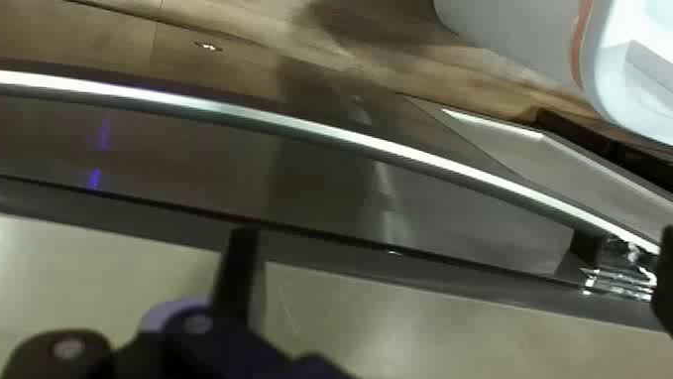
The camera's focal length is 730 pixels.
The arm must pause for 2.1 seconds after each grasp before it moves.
<question>Depth estimate for the spot at pixel (534, 234), please. Use a full sentence.</question>
<answer>Along the camera's viewing axis, the spot at pixel (534, 234) is 49.6 centimetres out.</answer>
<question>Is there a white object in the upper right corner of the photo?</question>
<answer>Yes, there is.</answer>
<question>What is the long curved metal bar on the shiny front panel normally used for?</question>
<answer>Pulling a door or drawer open</answer>
<question>I'm wondering how far the spot at pixel (303, 282) is from the dishwasher handle at (135, 98). Use a full sentence.</question>
<answer>Measured in 3D, the distance from the dishwasher handle at (135, 98) to the spot at pixel (303, 282) is 13.1 centimetres.</answer>
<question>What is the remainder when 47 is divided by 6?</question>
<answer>Five</answer>
<question>how far the spot at pixel (209, 352) from the spot at pixel (372, 53)
Use a full sentence.</question>
<answer>distance from the spot at pixel (209, 352) to the spot at pixel (372, 53) is roughly 114.8 centimetres</answer>
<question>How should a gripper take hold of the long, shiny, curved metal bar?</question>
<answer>Close the fingers around the bar near its middle and move slowly so they don't slip or scratch it.</answer>
<question>When you look at this photo, can you tell me which of the two, the dishwasher handle at (135, 98) or the spot at pixel (209, 352), is positioned farther away from the camera that took it? Use a full sentence.</question>
<answer>Checking the dishwasher handle at (135, 98) against the spot at pixel (209, 352), the farther from the camera turns out to be the dishwasher handle at (135, 98).</answer>
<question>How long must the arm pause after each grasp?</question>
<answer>The arm must pause for 2.1 seconds after each grasp.</answer>
